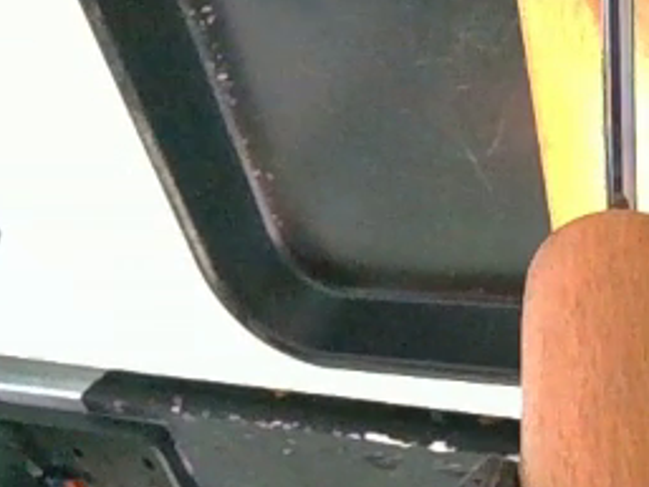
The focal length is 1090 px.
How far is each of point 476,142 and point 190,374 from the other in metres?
0.188

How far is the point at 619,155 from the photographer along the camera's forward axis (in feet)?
0.523

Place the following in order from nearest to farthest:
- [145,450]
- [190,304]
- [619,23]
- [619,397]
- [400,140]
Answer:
[619,397], [619,23], [400,140], [190,304], [145,450]

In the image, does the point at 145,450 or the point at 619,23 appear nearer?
the point at 619,23

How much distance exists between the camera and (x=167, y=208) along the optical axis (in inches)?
16.34

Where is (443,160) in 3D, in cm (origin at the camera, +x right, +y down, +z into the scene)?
(3.7, -2.5, 33.7)

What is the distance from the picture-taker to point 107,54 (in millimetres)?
354

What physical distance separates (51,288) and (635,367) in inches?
14.77

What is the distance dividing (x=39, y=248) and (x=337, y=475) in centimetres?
14.5

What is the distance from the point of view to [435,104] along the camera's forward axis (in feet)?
1.075

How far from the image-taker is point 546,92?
0.613ft

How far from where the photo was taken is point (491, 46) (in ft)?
1.006

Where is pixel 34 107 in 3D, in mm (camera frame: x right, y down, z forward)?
(-95, -45, 421)

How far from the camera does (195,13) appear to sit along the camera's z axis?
35.9 cm

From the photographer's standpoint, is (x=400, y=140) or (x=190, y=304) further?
(x=190, y=304)

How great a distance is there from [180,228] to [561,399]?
0.297 m

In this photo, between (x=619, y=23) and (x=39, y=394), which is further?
(x=39, y=394)

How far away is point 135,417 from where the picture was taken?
0.496m

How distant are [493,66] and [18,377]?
0.302m

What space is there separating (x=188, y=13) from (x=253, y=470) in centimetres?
20.4

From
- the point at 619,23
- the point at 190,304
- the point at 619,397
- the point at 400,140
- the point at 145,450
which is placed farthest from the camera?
the point at 145,450

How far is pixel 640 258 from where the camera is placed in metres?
0.146

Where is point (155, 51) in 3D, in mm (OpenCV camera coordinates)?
(-47, -56, 357)
